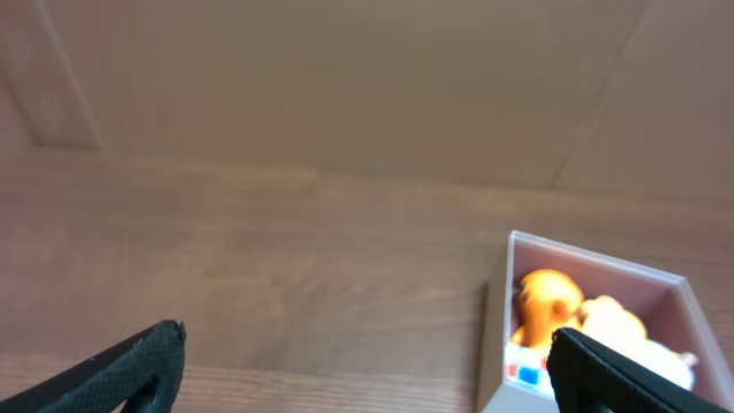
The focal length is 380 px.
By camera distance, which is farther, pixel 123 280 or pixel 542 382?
pixel 123 280

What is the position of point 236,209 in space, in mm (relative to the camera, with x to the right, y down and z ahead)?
(-197, 4, 569)

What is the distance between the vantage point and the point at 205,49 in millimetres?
538

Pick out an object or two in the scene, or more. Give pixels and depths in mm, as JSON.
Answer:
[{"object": "cardboard wall", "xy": [343, 79], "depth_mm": 564}]

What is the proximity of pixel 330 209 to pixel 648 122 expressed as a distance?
539 millimetres

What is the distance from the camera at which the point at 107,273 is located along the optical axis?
1.498ft

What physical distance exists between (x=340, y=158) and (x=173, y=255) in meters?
0.305

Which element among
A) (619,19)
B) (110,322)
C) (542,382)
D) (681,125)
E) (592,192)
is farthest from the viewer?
(592,192)

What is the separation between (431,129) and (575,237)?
0.942 feet

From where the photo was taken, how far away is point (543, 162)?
2.158 feet

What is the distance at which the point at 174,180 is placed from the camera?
1.997 ft

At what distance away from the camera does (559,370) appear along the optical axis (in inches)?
3.57

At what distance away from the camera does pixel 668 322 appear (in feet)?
1.331

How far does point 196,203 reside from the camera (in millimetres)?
570

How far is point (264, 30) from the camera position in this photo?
1.708 ft

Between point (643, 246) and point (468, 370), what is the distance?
39.6cm

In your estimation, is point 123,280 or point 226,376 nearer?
point 226,376

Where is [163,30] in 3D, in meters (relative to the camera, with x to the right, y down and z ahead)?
(-0.286, -0.246, 0.522)
